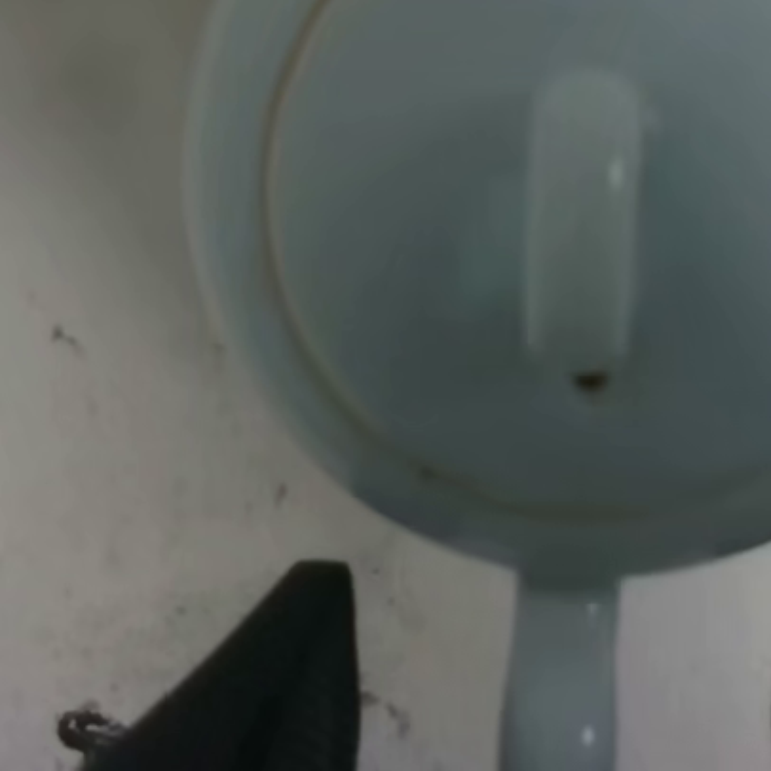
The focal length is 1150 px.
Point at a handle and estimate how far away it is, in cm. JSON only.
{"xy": [580, 709], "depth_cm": 17.1}
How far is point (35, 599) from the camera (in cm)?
17.8
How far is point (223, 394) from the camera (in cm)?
16.8
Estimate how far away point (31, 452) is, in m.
0.173
